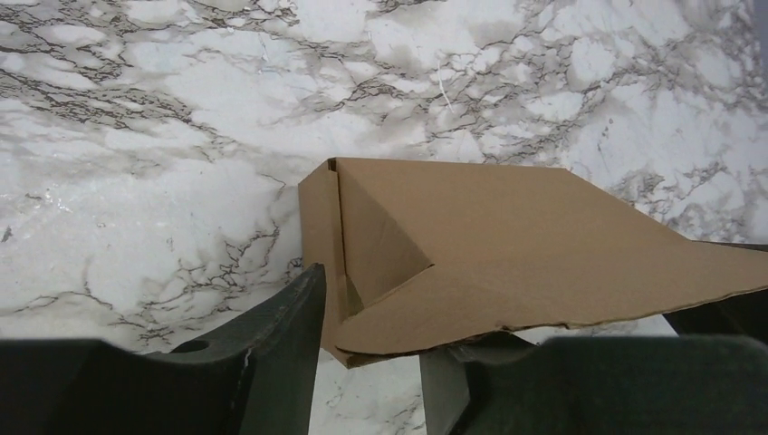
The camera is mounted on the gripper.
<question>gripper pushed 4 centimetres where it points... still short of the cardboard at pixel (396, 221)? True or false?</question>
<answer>false</answer>
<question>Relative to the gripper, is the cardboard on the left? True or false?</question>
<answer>false</answer>
